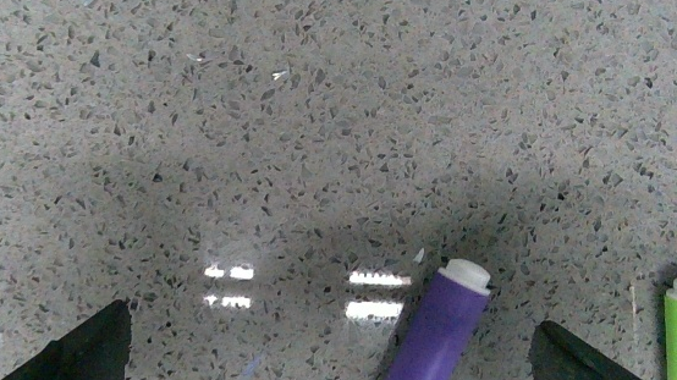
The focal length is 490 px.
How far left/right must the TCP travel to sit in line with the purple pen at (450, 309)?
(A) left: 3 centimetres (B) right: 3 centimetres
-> (B)
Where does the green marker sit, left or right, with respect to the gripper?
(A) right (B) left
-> (A)
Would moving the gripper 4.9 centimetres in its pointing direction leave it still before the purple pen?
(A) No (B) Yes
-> (A)
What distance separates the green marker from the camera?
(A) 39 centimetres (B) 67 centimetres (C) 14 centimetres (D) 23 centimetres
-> (C)
